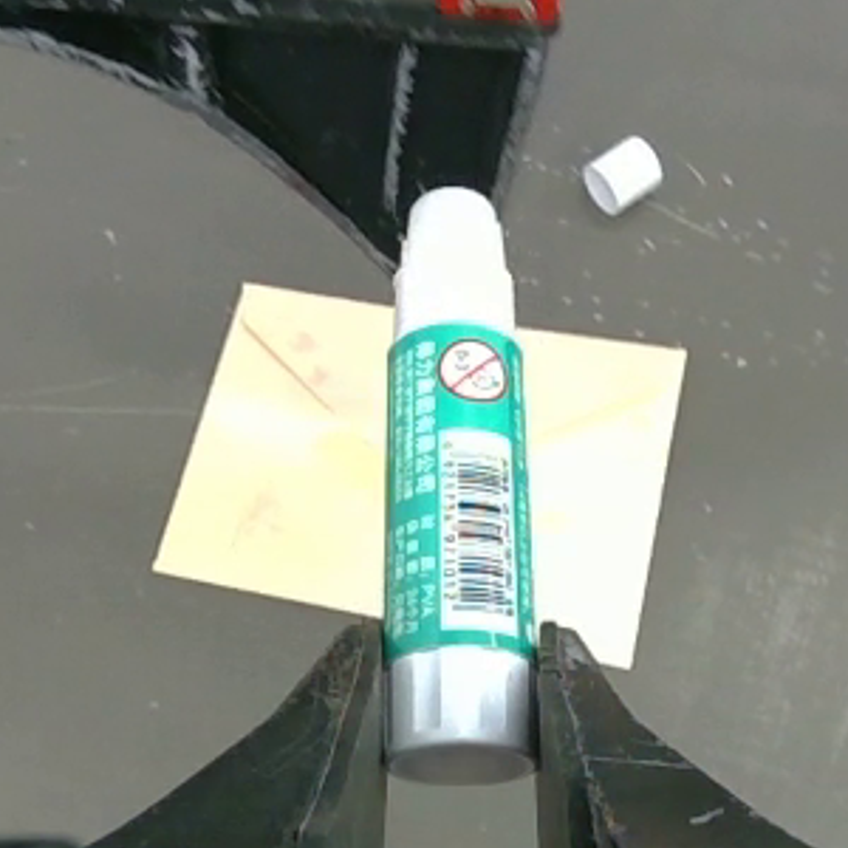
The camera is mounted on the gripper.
Prompt: Give your best guess for how wide the glue stick seen at column 456, row 470 is. Reply in plain English.
Response: Probably around 0.7 in.

Prompt: Where along the depth axis is the glue stick seen at column 456, row 470, counting from the camera? Reply in plain English.
Response: Close to 5.7 in.

Prompt: how far apart the glue stick seen at column 456, row 470 and the small white cap seen at column 626, row 173
Reply in plain English.
Response: Straight line: 11.0 in.

Prompt: distance camera the small white cap seen at column 626, row 173
Reply in plain English.
Response: I'd say 15.4 in.

Prompt: What's the depth of the envelope seen at column 281, row 496 in this frame? Reply in plain English.
Response: It's about 14.8 in away.

